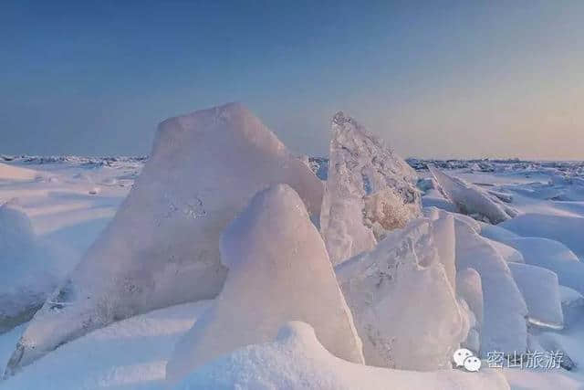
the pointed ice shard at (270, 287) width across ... 1.7 feet
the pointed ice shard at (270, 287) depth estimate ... 6.1 feet
